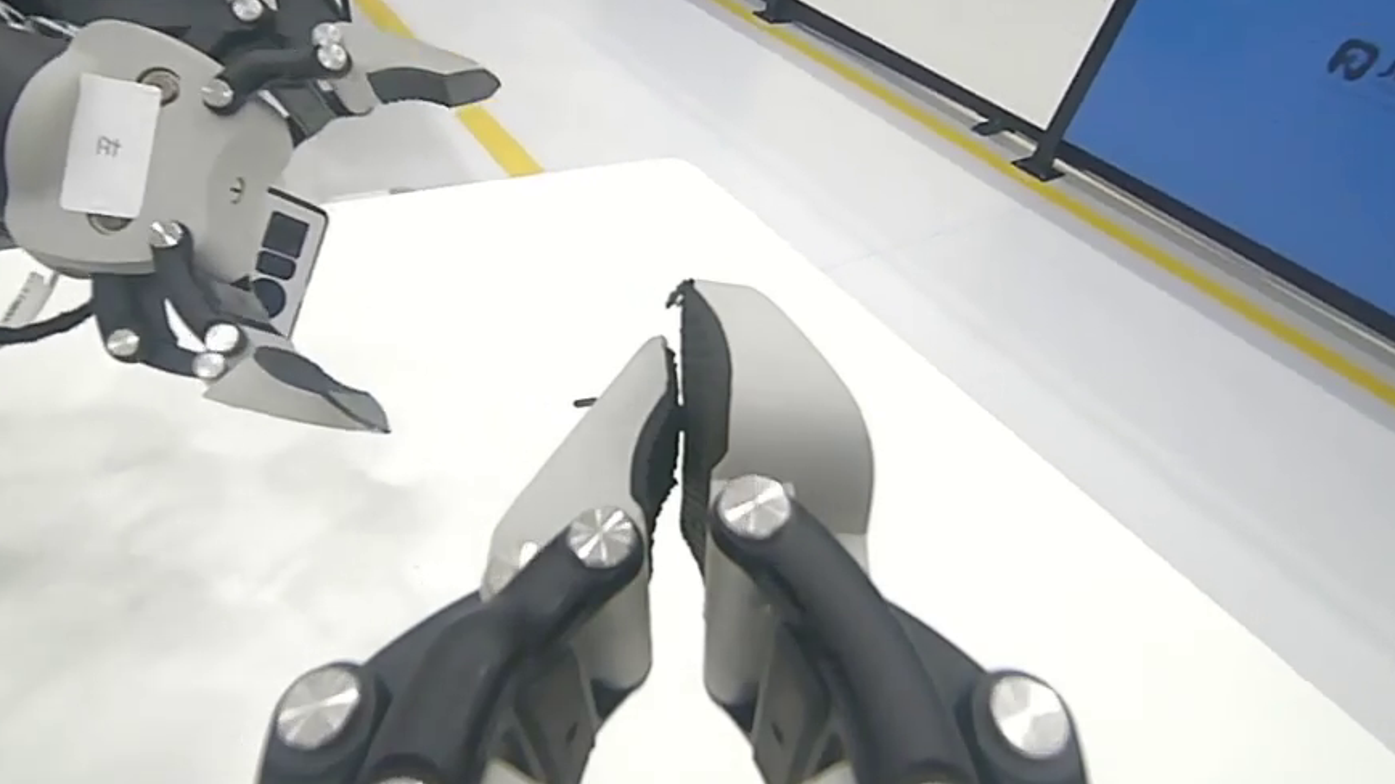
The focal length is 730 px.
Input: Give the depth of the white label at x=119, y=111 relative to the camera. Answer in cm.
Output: 20
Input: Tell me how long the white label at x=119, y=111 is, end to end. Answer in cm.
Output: 4
